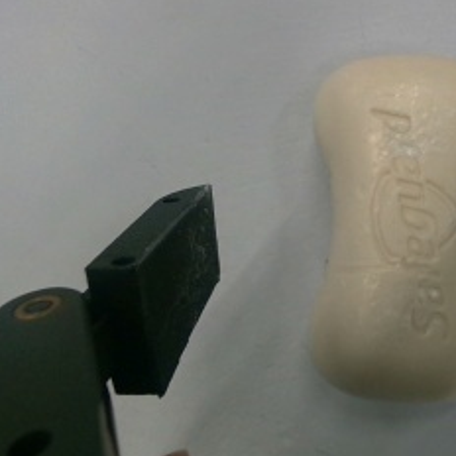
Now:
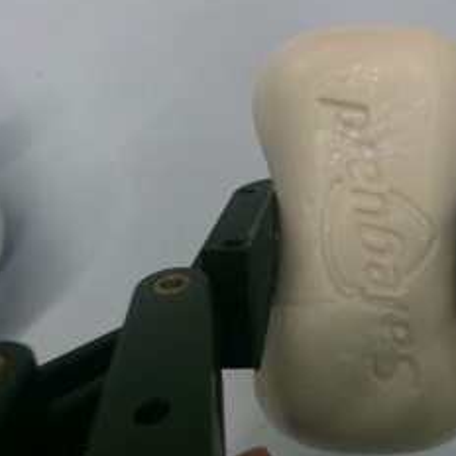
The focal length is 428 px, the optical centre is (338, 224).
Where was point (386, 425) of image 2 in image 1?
moved
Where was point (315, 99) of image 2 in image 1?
moved
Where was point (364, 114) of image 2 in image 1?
moved
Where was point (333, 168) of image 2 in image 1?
moved
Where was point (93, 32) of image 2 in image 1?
out of view
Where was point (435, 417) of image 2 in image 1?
moved
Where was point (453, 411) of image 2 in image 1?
moved
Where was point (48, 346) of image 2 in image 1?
out of view
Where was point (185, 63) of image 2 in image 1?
out of view
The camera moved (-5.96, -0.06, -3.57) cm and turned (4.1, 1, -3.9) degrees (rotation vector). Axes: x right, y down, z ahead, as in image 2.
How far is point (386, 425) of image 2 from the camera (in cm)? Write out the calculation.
In image 1: it moved, so can't triangulate
Estimated depth ≈ 7.8 cm
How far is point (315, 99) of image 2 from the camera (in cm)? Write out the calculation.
In image 1: it moved, so can't triangulate
Estimated depth ≈ 7.7 cm
